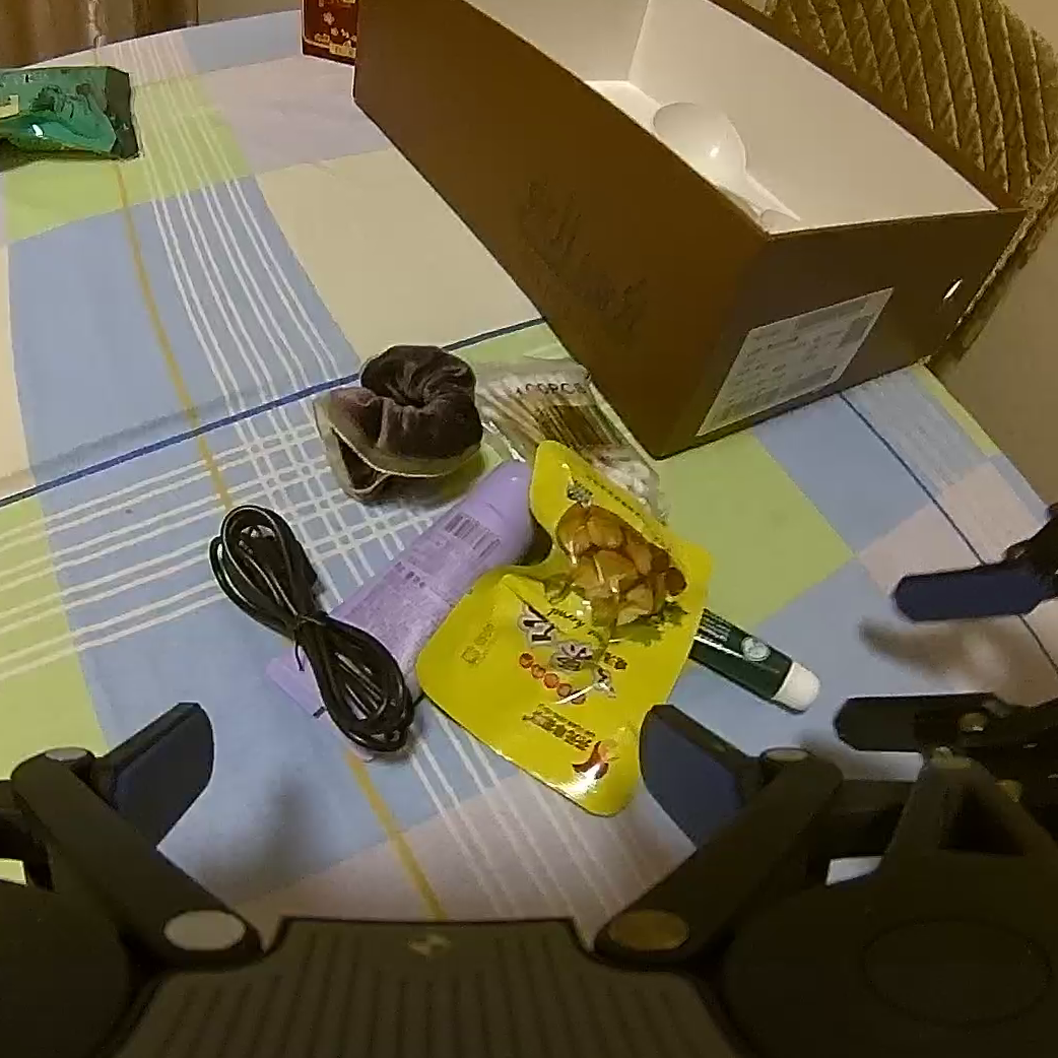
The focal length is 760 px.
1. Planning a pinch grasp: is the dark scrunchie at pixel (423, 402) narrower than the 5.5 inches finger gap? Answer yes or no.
yes
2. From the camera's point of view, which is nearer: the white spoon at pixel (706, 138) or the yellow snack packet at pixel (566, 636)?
the yellow snack packet
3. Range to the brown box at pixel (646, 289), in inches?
around 10.7 inches
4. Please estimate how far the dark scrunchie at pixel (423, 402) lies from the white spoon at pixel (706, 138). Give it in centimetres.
around 32.8 centimetres
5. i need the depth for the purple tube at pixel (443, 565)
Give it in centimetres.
around 24.2 centimetres
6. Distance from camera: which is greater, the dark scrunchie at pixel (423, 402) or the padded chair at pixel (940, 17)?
the padded chair
